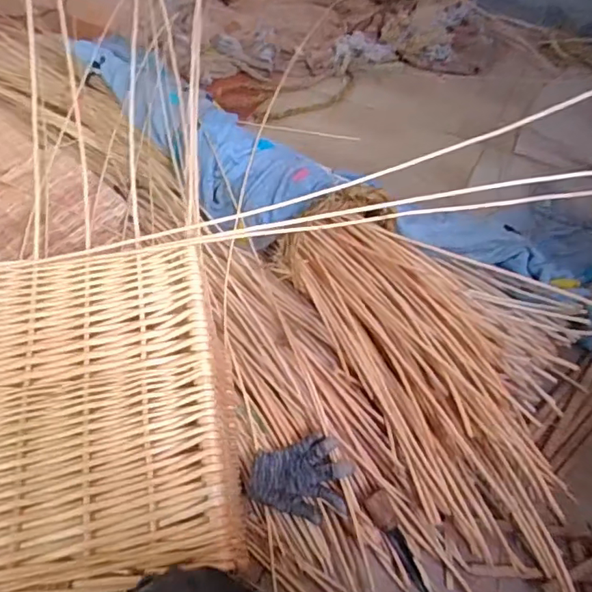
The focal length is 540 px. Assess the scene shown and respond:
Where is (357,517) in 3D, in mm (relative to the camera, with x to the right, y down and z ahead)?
(90, 322, 787)

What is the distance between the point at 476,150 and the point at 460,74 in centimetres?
28.8

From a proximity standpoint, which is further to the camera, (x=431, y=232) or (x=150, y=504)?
(x=431, y=232)

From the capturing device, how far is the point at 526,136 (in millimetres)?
1533

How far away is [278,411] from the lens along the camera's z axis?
34.90 inches

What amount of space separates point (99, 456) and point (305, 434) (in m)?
0.407

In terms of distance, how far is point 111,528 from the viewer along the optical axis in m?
0.486

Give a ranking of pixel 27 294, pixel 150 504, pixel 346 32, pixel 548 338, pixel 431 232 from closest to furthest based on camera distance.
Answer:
pixel 150 504
pixel 27 294
pixel 548 338
pixel 431 232
pixel 346 32

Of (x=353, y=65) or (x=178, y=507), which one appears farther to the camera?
(x=353, y=65)

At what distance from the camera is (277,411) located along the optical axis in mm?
886

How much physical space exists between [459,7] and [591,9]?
341mm

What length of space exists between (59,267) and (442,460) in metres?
0.570

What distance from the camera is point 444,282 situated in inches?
34.25

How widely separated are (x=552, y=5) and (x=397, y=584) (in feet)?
4.818

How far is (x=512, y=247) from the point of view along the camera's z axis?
0.975m

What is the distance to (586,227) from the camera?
1.126 meters

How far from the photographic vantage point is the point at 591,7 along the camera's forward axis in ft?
4.586

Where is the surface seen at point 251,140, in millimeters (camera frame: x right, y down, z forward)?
(-90, -313, 1075)

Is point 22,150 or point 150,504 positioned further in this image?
point 22,150

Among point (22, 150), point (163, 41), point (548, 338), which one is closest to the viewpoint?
point (548, 338)

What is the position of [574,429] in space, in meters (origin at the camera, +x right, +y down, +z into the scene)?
(0.440, 0.211, 0.858)

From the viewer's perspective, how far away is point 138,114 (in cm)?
115.1

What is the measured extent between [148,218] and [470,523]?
2.467ft
